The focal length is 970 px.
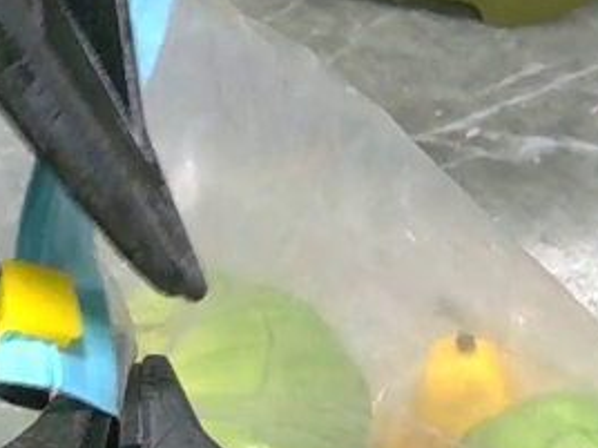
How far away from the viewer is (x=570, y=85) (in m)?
0.454

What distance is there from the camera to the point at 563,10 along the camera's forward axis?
18.57 inches

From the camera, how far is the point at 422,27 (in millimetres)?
494

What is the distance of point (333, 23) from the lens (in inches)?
20.09

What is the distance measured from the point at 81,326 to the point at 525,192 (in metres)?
0.331

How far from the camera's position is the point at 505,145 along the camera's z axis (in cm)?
44.5

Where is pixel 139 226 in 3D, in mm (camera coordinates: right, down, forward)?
(-20, 0, 117)

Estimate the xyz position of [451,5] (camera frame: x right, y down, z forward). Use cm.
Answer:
(7.3, -10.8, 49.7)

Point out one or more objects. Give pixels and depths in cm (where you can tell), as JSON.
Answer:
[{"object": "zipper", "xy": [50, 226], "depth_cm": 13.1}, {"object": "bag", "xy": [251, 103]}]

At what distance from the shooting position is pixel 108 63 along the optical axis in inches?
5.49

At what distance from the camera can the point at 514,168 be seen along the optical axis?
438mm

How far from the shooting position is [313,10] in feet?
1.703
